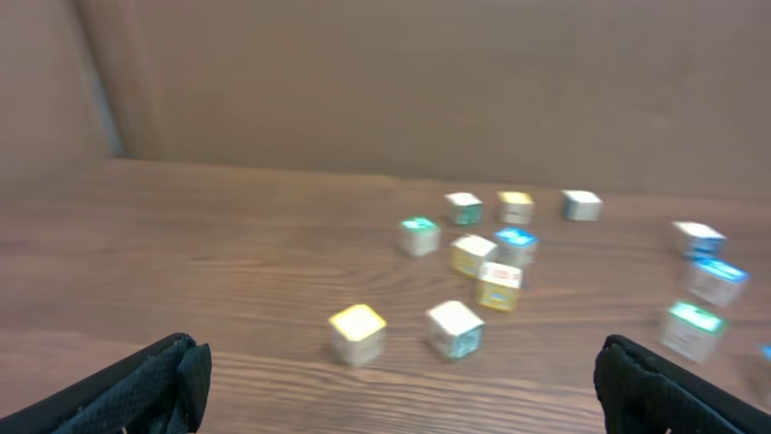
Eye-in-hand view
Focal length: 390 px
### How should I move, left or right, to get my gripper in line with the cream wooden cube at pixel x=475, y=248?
right

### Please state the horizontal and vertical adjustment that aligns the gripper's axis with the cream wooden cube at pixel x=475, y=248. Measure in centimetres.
8.8 to the right / 12.8 down

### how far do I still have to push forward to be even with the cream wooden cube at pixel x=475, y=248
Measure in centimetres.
26.7

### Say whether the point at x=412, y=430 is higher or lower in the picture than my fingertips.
lower

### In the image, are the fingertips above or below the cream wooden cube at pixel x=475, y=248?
below

